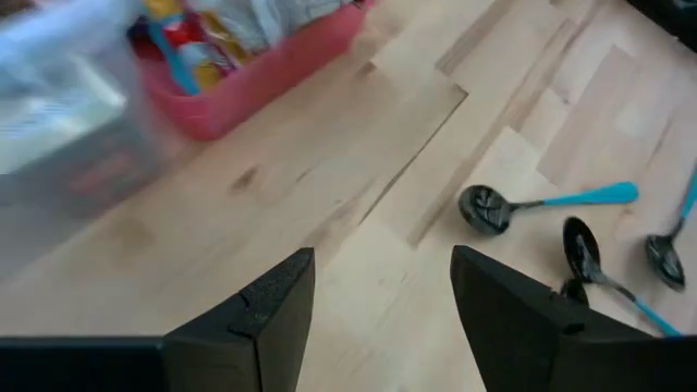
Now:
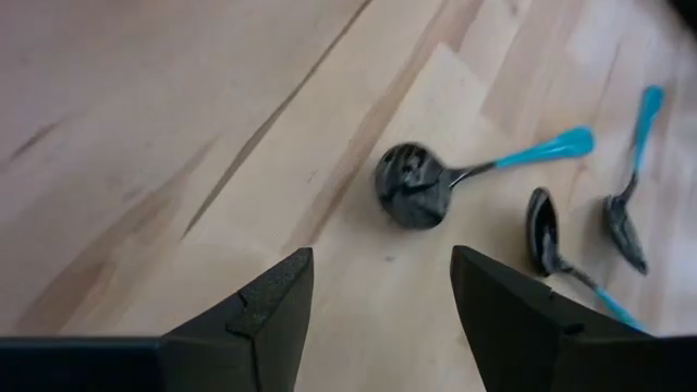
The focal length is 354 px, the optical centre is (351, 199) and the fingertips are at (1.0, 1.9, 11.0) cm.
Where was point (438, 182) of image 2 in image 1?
[500, 208]
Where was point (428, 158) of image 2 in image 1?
[493, 194]
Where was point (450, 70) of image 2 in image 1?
[513, 143]
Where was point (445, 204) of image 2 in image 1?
[505, 223]
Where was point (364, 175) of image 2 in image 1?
[454, 202]
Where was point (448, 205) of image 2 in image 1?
[506, 222]
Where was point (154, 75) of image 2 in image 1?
[350, 146]
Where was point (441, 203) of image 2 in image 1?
[501, 220]
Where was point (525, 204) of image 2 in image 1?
[561, 228]
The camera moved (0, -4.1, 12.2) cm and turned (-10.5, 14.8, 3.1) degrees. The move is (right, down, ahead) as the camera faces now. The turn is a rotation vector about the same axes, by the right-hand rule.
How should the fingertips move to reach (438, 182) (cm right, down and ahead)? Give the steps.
In image 1: (500, 208)
Lens distortion: small
Corrected for the turn = (500, 208) rotated by (10.5, -14.8, -3.1) degrees = (401, 139)
Parallax in y = 139 - 182 = -43 px
Pixels from centre = 139 - 199 = -60 px
Depth = (focal length · move down - pixels from centre · move ahead) / parallax = (354 · (-4.1) - (-60) · 12.2) / (-43) = (-1451.4 - (-732)) / (-43) = -719.4 / (-43) = 16.7 cm
Right of the camera = (x - centre x) · depth / focal length = (438 - 351) · 16.7 / 354 = 4.1 cm
Down from the camera = (y - centre y) · depth / focal length = (182 - 199) · 16.7 / 354 = -0.8 cm
From the fingertips = (right, down, depth) - fingertips = (4.1, -0.8, 16.7) - (1.0, 1.9, 11.0) = (3.1, -2.7, 5.7) cm
If I closed now, would that point be between the fingertips? no
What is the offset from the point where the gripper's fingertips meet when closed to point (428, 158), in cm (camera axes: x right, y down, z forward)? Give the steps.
In image 1: (493, 194)
Lens distortion: small
Corrected for the turn = (493, 194) rotated by (10.5, -14.8, -3.1) degrees = (394, 125)
Parallax in x = 394 - 428 = -34 px
Pixels from centre = 394 - 351 = 43 px
Depth = (focal length · move right - pixels from centre · move ahead) / parallax = (354 · 0 - 43 · 12.2) / (-34) = (0 - 524.6) / (-34) = -524.6 / (-34) = 15.4 cm
Right of the camera = (x - centre x) · depth / focal length = (428 - 351) · 15.4 / 354 = 3.3 cm
Down from the camera = (y - centre y) · depth / focal length = (158 - 199) · 15.4 / 354 = -1.8 cm
From the fingertips = (right, down, depth) - fingertips = (3.3, -1.8, 15.4) - (1.0, 1.9, 11.0) = (2.3, -3.7, 4.4) cm
If I closed now, would that point be between the fingertips? no
